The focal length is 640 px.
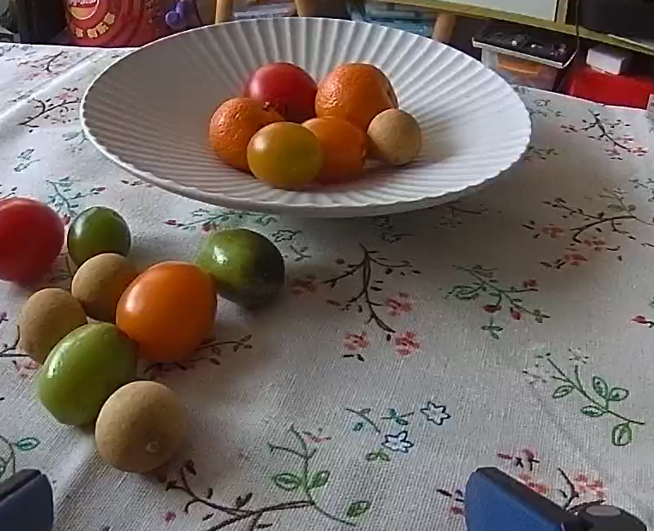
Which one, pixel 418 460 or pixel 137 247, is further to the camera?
pixel 137 247

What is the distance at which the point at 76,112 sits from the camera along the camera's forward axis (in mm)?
364

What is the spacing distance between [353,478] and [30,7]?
1.48 meters

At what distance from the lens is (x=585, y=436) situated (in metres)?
0.18

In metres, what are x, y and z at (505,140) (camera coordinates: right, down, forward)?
(0.080, -0.056, 0.274)

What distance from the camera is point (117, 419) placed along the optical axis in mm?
168

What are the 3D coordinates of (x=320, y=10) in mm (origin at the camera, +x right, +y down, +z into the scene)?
(-5, -516, 1226)

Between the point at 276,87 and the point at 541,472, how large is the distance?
0.22m

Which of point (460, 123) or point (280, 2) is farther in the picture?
point (280, 2)

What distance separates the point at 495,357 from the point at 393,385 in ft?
0.13

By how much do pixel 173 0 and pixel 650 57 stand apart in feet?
3.49

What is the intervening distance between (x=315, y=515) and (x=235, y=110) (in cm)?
18.3

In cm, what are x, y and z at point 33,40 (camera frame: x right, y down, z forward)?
(-68.2, -55.5, 135.1)

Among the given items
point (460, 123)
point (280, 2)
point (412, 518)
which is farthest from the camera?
point (280, 2)

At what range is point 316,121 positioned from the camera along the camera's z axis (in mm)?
284

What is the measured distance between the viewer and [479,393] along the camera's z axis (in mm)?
201

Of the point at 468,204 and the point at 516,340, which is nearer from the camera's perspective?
the point at 516,340

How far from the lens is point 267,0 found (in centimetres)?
125.6

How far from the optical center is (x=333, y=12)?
1.24 metres

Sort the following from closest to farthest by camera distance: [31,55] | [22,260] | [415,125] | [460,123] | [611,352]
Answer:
[611,352], [22,260], [415,125], [460,123], [31,55]

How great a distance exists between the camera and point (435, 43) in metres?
0.35

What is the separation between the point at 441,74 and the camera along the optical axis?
33.9 cm

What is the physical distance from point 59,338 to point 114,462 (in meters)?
0.06
